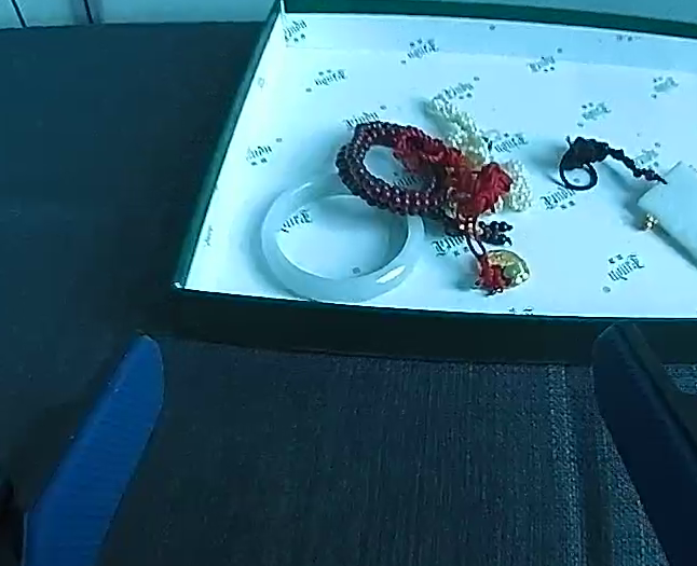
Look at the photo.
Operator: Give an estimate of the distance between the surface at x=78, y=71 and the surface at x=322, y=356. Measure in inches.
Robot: approx. 10.1 inches
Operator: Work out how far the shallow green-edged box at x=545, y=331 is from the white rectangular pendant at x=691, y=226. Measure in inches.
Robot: approx. 4.3 inches
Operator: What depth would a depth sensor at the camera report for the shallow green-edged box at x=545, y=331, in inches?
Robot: approx. 9.0 inches
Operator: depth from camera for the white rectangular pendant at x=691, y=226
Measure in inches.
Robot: approx. 10.9 inches
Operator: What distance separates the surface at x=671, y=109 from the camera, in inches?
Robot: approx. 13.4 inches
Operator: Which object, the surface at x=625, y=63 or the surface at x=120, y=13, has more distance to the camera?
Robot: the surface at x=120, y=13
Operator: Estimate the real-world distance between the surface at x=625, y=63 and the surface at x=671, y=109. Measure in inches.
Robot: approx. 1.7 inches
